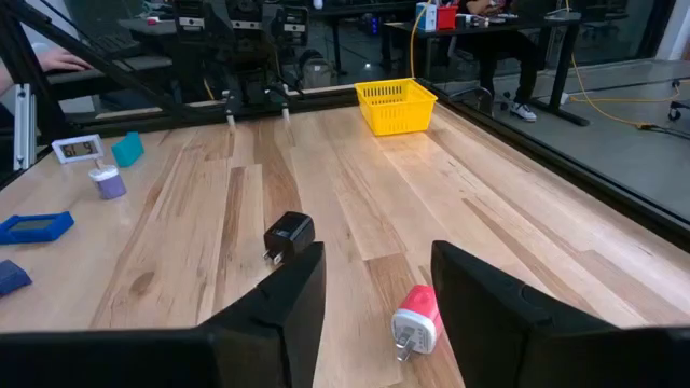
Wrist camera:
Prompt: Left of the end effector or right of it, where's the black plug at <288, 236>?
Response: left

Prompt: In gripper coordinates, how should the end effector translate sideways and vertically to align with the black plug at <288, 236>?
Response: 66 mm left, then 87 mm down

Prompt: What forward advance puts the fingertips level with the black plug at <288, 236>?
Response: 181 mm

